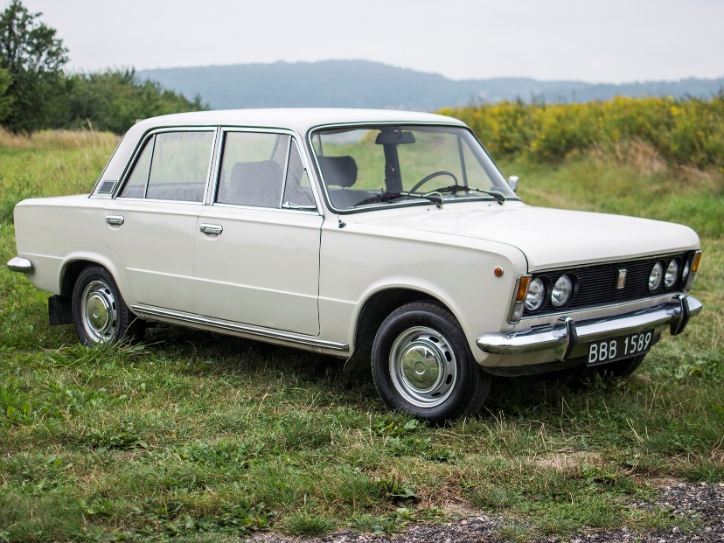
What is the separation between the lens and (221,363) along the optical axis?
6564 mm

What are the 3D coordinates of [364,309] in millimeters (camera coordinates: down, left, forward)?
(225, -13, 5480)

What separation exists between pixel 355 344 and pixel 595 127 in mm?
16289

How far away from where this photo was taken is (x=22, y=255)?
7.42 m

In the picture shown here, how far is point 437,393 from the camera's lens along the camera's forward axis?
5.31 metres

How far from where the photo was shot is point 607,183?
16.8 meters

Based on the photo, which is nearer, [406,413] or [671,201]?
[406,413]

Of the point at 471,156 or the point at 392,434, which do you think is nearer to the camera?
the point at 392,434

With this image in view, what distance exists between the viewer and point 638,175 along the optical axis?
16608 millimetres

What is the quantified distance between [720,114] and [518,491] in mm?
14182

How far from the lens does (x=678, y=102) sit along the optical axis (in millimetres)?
18916

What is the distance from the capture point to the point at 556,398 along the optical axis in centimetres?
576

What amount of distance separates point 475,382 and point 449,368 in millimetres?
178

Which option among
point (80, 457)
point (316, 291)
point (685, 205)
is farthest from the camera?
point (685, 205)

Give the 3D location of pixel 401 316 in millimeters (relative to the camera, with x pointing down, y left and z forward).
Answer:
(250, -223, 5247)

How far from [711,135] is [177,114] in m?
11.6

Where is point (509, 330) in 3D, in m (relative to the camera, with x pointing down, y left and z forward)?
(0.31, -0.77, 4.89)

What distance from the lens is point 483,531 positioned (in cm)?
397

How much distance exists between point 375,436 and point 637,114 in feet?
50.6

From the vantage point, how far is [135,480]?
437 centimetres

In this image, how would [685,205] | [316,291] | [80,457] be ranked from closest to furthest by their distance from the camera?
[80,457], [316,291], [685,205]

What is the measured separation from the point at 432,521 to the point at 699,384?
2.87 metres

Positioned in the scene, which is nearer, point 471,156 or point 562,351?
point 562,351
